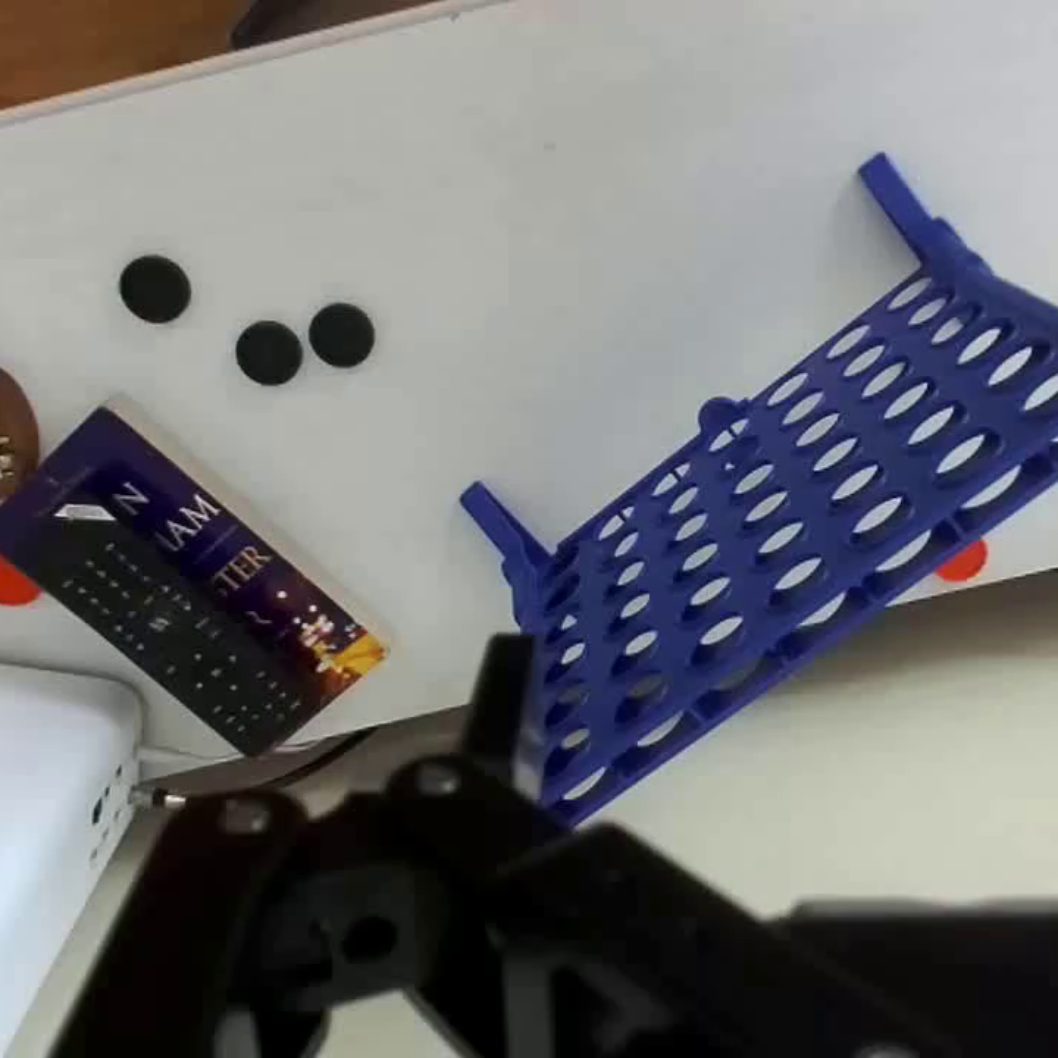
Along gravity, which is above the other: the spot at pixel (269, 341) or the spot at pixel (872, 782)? The spot at pixel (872, 782)
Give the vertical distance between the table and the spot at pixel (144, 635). Approx. 0.055 meters
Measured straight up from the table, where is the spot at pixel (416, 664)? Approx. 0.000 meters
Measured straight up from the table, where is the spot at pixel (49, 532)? Approx. 0.055 meters
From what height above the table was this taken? Approx. 0.547 meters
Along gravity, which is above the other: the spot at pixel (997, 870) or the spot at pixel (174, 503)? The spot at pixel (997, 870)
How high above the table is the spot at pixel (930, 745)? Approx. 0.064 meters
